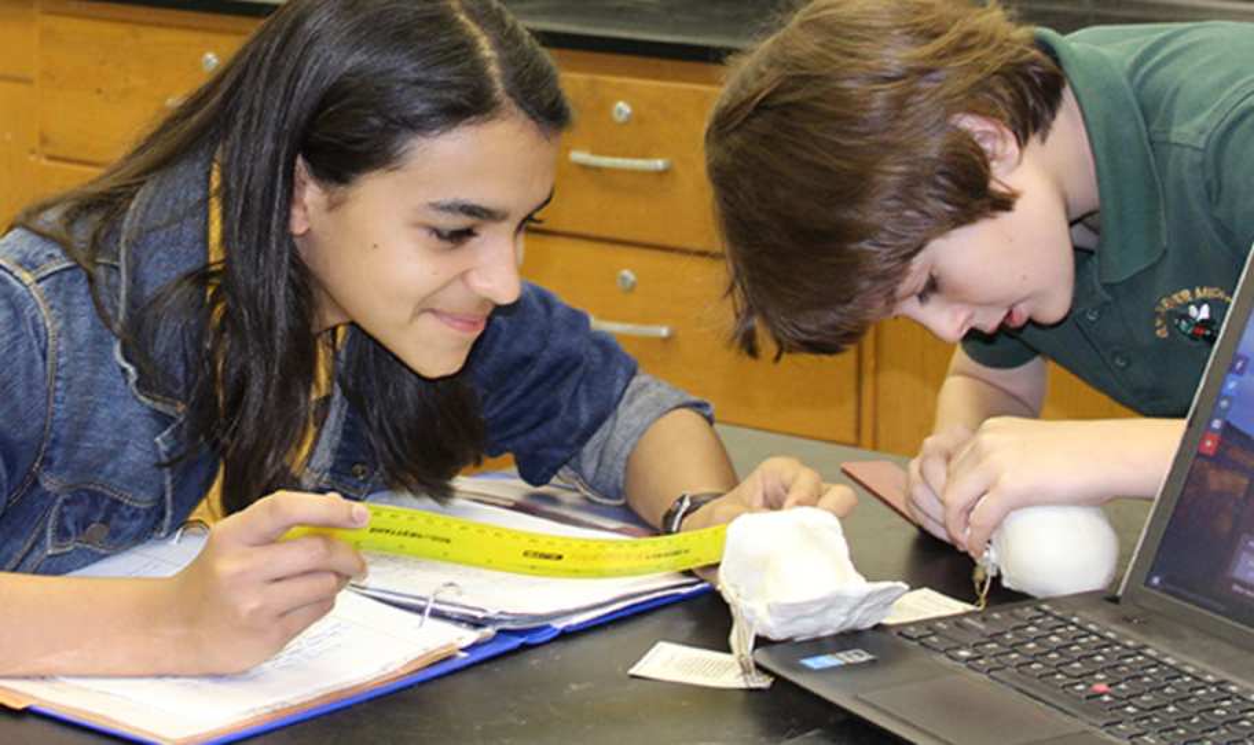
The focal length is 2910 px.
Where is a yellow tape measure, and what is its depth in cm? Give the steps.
Location: (525, 546)
Edges: (294, 529), (719, 558)
Apparent size = √((719 - 294)² + (558 - 529)²) = 426 px
True size ≈ 25.0 cm
Distance from the camera = focal length · true size / apparent size = 2910 · 25.0 / 426 = 170.8 cm
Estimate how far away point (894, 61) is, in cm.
176.8
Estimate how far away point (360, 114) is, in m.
1.761
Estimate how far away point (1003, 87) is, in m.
1.808
